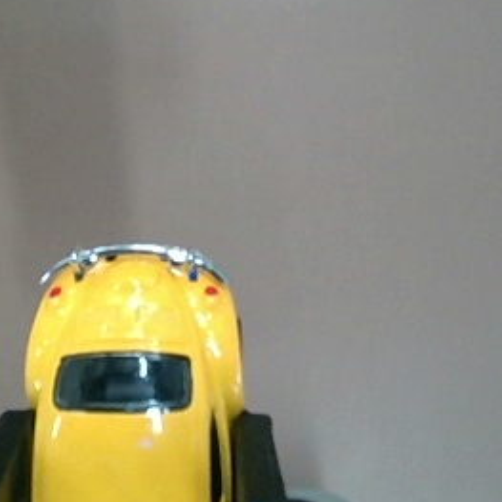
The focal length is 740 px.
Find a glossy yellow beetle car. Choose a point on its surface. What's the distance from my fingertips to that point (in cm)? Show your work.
Where the fingertips would meet: at (139, 457), depth ≈ 16.4 cm
Glossy yellow beetle car: at (134, 355), depth ≈ 14.1 cm
Forward = object depth − fingertip depth = 14.1 − 16.4 = -2.3 cm
Right of the fingertips ≈ 0.1 cm
Down from the fingertips ≈ -2.8 cm
Straight-line distance = √(forward² + right² + down²) = √((-2.3)² + 0.1² + (-2.8)²) = 3.6 cm
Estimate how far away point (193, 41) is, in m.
0.32
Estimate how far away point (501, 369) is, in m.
0.32
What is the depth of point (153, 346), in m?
0.14
